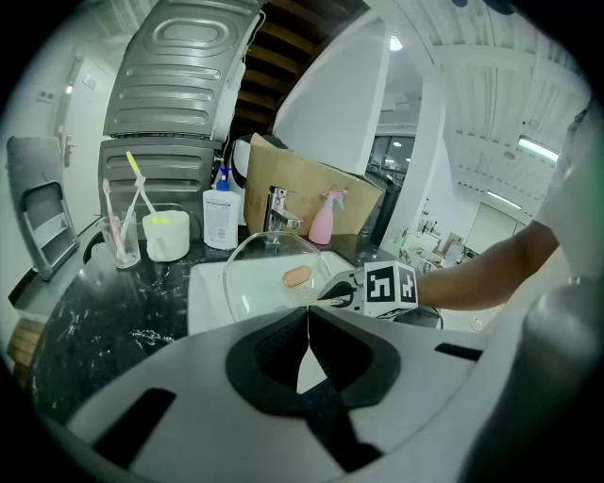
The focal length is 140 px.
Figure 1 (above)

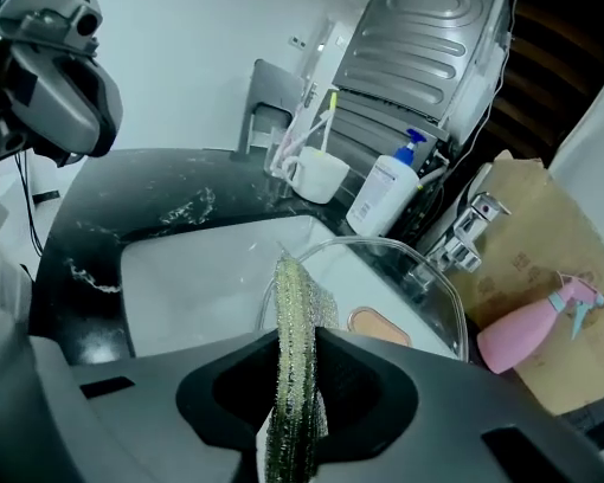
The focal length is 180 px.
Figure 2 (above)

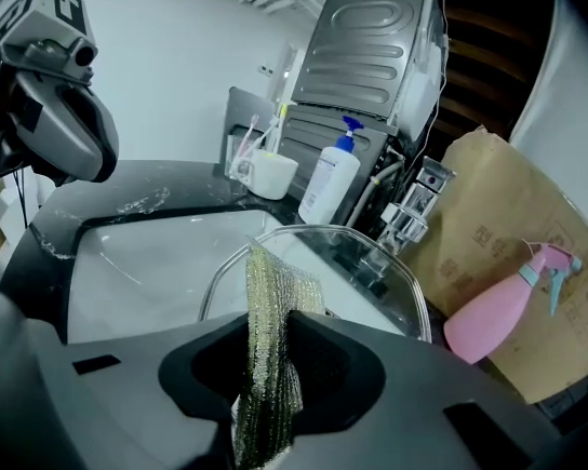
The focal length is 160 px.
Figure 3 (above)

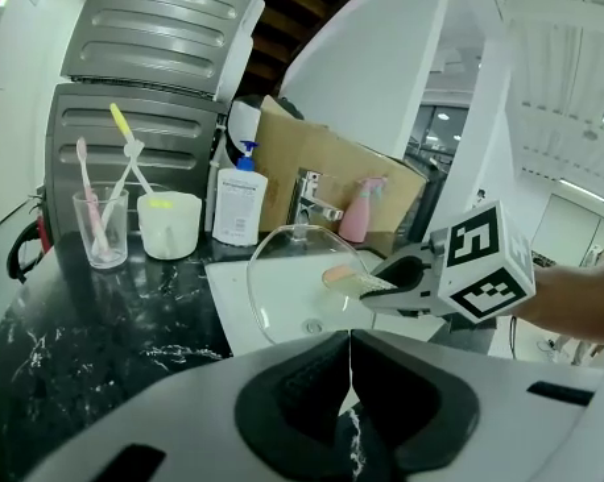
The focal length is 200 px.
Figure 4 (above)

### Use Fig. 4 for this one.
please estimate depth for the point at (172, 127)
~50.0 cm

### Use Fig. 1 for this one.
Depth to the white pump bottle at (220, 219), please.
~31.0 cm

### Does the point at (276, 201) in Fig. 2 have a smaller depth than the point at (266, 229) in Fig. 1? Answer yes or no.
yes

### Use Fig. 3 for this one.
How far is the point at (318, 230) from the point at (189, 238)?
~21.0 cm

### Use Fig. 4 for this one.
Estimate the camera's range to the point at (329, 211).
~38.4 cm

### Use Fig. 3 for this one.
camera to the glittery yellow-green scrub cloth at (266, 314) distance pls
~9.2 cm

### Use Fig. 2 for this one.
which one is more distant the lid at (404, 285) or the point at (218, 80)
the point at (218, 80)

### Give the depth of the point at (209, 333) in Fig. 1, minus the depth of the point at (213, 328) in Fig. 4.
-15.3 cm

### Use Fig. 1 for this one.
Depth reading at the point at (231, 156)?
~116.6 cm

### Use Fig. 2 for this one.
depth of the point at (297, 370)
~7.8 cm

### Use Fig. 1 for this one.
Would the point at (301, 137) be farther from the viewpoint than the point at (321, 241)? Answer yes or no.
yes

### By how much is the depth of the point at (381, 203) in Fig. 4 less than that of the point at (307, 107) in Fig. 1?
54.4 cm

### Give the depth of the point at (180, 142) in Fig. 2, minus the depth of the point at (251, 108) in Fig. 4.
30.1 cm

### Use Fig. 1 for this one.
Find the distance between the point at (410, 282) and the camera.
~18.7 cm

